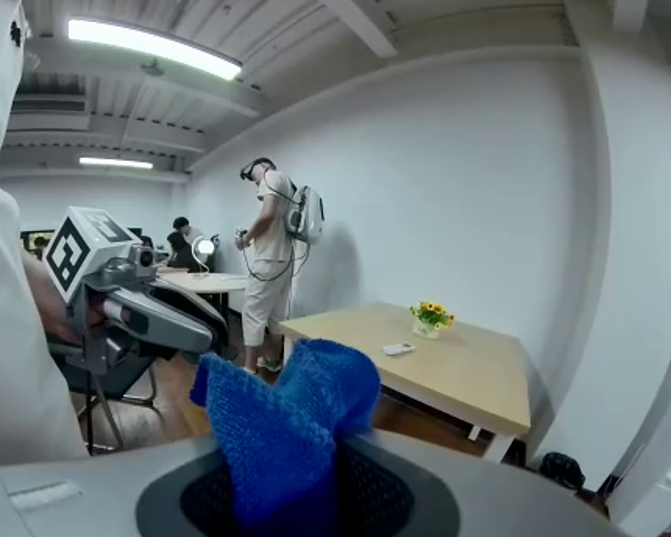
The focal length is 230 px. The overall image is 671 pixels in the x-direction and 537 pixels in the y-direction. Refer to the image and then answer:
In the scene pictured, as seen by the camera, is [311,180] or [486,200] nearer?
[486,200]

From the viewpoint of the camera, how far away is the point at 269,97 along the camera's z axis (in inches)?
93.95

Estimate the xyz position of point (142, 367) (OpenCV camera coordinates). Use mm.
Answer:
(-964, 468, 879)

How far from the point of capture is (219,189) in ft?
10.54

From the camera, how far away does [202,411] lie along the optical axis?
116.3 cm

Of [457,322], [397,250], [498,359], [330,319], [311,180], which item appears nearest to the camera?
[498,359]

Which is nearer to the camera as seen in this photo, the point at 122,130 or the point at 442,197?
the point at 442,197

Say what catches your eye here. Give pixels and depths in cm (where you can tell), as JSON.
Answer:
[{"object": "remote control", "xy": [397, 350], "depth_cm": 81.9}, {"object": "cloth", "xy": [287, 447]}]

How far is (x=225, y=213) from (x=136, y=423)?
2803 millimetres

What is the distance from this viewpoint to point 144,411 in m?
1.02

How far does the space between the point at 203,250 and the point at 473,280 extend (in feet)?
6.97

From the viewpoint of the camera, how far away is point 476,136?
133.1 cm

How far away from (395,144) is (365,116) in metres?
0.39

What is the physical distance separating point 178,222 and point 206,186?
1.08m

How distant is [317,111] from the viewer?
81.41 inches

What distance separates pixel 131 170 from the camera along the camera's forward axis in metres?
3.34

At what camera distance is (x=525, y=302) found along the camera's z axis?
1183 millimetres

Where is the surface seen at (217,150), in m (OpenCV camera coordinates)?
(-1.697, -1.823, 3.168)
